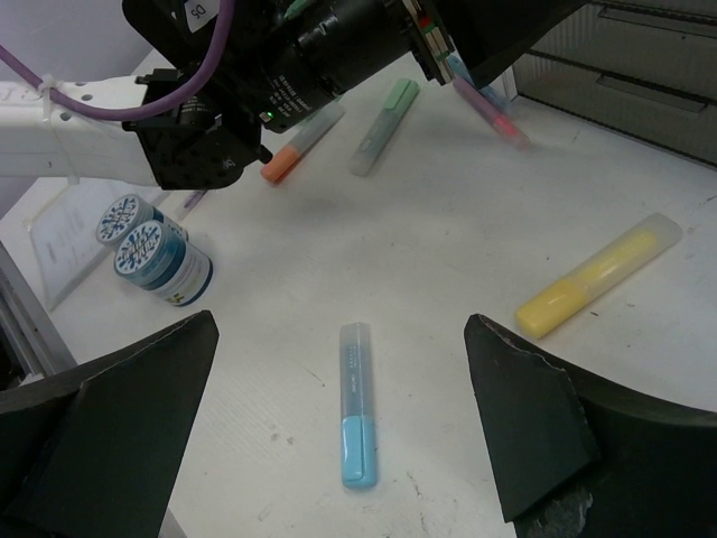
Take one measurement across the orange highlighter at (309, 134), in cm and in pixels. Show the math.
Actual size ~ 12.1 cm
Endpoints: (266, 178), (340, 105)
Size in pixels = sqrt((340 - 266)**2 + (178 - 105)**2) = 104 px
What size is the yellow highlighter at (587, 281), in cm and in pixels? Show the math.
Actual size ~ 11.9 cm
Endpoints: (521, 328), (672, 222)
Size in pixels = sqrt((672 - 521)**2 + (328 - 222)**2) = 184 px
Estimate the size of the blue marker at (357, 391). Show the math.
Actual size ~ 11.8 cm
Endpoints: (357, 323), (359, 488)
Size in pixels = sqrt((359 - 357)**2 + (488 - 323)**2) = 165 px
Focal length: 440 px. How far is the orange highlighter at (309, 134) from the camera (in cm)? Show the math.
Distance = focal length * actual size / size in pixels = 440 * 12.1 / 104 = 51.2 cm
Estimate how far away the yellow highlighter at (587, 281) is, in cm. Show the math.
Distance = focal length * actual size / size in pixels = 440 * 11.9 / 184 = 28.5 cm
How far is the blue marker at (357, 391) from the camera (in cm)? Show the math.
Distance = focal length * actual size / size in pixels = 440 * 11.8 / 165 = 31.5 cm
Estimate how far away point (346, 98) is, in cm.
50.9
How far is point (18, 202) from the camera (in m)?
0.78
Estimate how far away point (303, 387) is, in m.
0.35
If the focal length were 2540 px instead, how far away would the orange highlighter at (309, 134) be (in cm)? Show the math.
Distance = focal length * actual size / size in pixels = 2540 * 12.1 / 104 = 295.5 cm
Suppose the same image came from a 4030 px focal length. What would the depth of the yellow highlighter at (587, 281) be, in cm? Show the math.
Distance = focal length * actual size / size in pixels = 4030 * 11.9 / 184 = 260.6 cm
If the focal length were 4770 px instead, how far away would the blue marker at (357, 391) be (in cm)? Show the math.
Distance = focal length * actual size / size in pixels = 4770 * 11.8 / 165 = 341.1 cm
